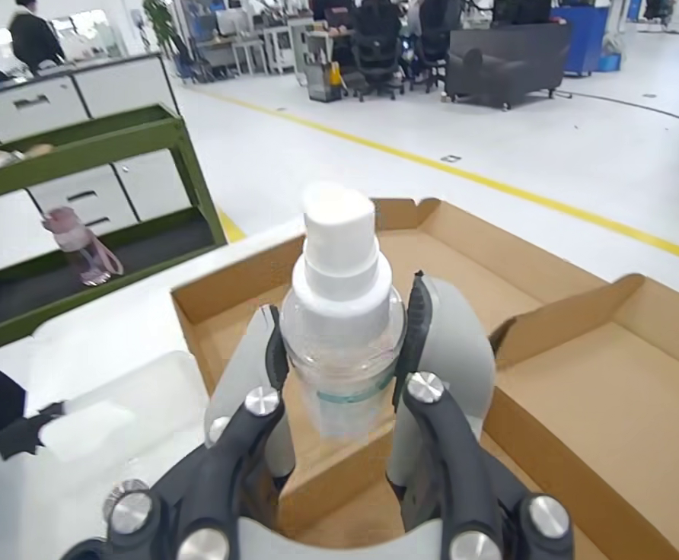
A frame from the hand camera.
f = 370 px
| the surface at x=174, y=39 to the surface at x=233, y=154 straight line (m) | 3.61 |
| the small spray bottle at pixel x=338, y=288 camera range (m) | 0.09 |
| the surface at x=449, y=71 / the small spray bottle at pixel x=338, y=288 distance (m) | 4.11 |
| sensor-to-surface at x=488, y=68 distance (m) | 3.17 |
